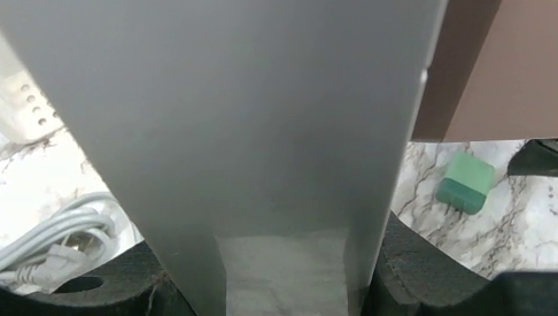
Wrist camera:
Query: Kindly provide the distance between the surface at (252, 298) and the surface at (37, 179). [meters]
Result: 0.443m
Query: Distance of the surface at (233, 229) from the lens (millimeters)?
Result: 77mm
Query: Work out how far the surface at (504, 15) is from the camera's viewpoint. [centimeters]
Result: 6.1cm
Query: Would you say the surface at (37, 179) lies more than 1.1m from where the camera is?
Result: Nope
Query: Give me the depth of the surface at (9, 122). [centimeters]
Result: 46.6cm
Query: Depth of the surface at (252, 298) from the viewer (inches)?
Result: 4.0in
